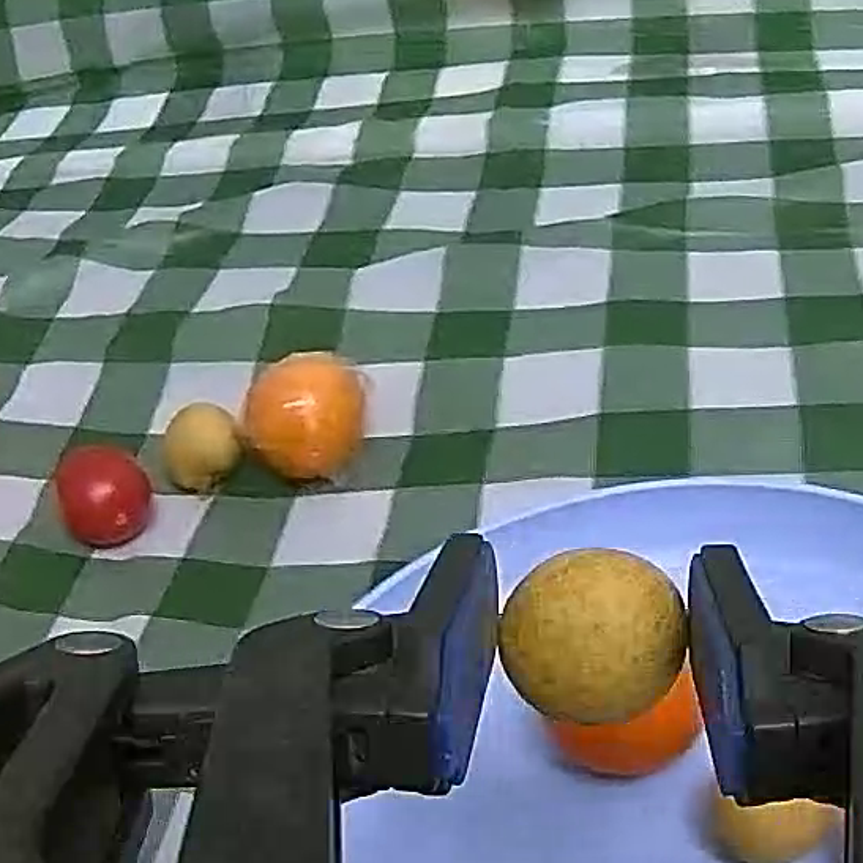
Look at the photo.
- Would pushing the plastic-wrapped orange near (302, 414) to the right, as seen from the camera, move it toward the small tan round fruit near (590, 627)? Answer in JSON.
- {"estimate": "yes"}
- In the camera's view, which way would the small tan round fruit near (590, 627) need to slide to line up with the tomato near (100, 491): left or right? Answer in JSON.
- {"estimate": "left"}
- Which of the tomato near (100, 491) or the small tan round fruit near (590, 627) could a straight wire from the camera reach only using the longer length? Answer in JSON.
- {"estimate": "the tomato"}
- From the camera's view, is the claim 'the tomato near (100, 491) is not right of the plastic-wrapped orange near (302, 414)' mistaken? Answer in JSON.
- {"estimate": "no"}
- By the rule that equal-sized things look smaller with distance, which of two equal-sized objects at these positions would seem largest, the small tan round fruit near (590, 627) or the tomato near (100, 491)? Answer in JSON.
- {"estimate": "the small tan round fruit"}
